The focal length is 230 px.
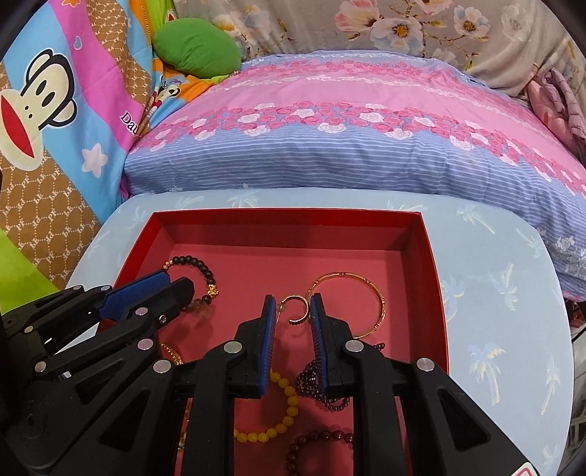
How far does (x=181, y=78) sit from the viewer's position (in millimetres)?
536

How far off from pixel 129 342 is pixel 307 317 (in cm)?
12.2

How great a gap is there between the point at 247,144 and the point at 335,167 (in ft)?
0.395

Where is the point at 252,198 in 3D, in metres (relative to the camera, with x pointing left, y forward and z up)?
(0.047, 0.265, 0.046)

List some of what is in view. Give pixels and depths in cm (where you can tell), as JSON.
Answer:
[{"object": "tray", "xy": [285, 214], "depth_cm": 17.9}, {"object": "gold bangle", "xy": [352, 305]}, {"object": "yellow bead bracelet", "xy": [281, 417]}]

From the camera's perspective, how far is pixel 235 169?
0.307 m

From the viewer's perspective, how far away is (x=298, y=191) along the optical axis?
0.863 ft

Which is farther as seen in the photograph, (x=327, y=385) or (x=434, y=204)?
(x=434, y=204)

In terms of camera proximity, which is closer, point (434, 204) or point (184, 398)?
point (184, 398)

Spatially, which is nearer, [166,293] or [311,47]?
[166,293]

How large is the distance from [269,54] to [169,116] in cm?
61.9

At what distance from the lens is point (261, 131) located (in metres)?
0.302

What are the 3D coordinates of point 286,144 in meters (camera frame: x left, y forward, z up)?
(0.009, 0.277, 0.117)

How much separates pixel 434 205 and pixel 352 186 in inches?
4.08

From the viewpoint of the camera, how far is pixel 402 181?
25.8 centimetres

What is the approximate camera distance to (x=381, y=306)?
161mm

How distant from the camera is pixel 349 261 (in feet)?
0.628

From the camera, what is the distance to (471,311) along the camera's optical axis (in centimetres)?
14.2
